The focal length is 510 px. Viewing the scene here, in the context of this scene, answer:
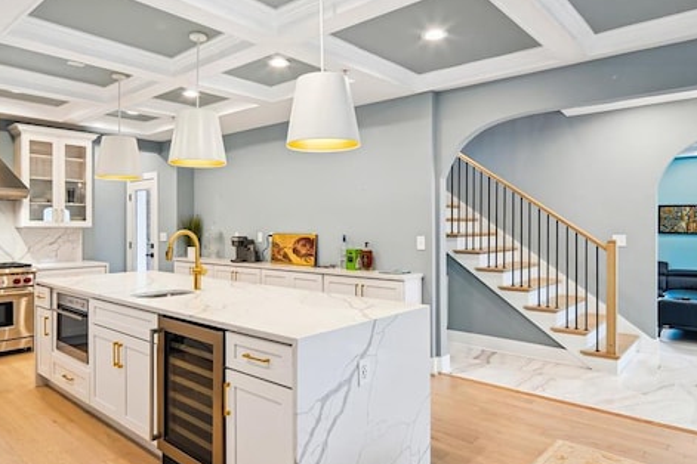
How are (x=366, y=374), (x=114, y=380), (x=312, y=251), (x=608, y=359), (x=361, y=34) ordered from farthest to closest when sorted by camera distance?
(x=312, y=251)
(x=608, y=359)
(x=361, y=34)
(x=114, y=380)
(x=366, y=374)

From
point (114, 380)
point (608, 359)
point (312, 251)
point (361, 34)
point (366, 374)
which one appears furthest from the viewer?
point (312, 251)

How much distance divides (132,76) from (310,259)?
2582 millimetres

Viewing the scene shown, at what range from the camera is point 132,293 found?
3.20 meters

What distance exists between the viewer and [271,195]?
6219mm

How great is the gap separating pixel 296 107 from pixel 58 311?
2586 mm

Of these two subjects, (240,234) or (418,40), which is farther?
(240,234)

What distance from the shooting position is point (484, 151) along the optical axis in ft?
22.8

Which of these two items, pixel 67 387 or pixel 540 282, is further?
pixel 540 282

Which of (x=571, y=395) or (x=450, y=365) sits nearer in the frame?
(x=571, y=395)

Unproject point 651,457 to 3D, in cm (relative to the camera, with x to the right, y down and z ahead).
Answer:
(176, 132, 305)

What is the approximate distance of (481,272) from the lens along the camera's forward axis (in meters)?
5.63

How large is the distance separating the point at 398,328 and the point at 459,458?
3.29ft

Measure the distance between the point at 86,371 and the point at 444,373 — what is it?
3.07 meters

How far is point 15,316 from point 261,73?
3594mm

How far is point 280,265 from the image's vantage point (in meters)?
5.72

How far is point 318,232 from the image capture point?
18.7 ft

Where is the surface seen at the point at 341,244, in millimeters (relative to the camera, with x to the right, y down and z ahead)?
(-90, 141, 5499)

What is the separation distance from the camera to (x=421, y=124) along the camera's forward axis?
4826 mm

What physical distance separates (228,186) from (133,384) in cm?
424

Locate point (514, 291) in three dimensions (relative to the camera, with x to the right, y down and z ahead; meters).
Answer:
(1.71, 0.63, 5.39)

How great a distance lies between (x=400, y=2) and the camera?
292cm

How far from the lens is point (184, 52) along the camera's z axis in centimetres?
392
